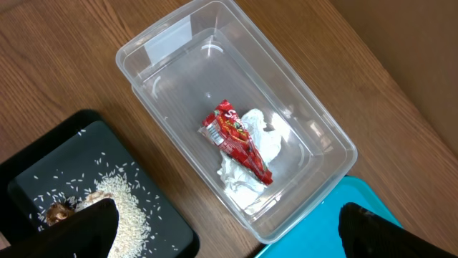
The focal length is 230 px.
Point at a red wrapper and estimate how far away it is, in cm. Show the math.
Location: (223, 129)
Edges: (211, 113), (271, 173)
Apparent span = sqrt((271 - 211)^2 + (173 - 113)^2) = 85 px
True span ≈ 12.3 cm
Distance = focal length * true span / apparent span = 230 * 12.3 / 85 = 33.3 cm
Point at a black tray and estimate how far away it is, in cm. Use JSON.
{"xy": [61, 156], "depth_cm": 35.7}
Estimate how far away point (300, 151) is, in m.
0.418
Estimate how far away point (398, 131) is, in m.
0.460
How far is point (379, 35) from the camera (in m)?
0.452
